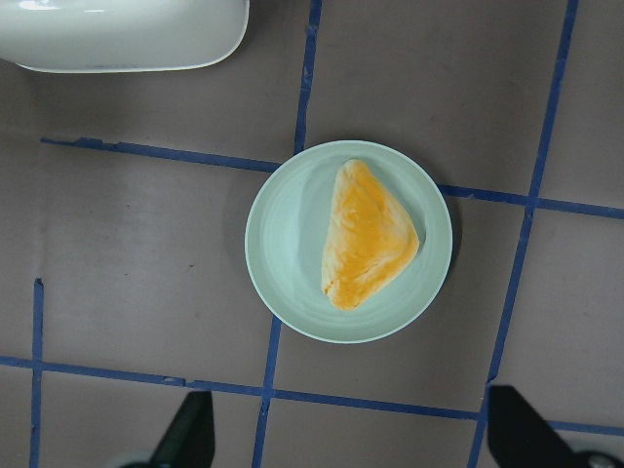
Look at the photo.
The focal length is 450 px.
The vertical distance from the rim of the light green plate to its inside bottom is 1.4 centimetres.
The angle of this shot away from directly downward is 10°.
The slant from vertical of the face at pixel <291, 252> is 84°.
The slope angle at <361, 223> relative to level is 12°.
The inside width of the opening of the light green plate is 18.9 centimetres.
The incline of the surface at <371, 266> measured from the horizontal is 22°.
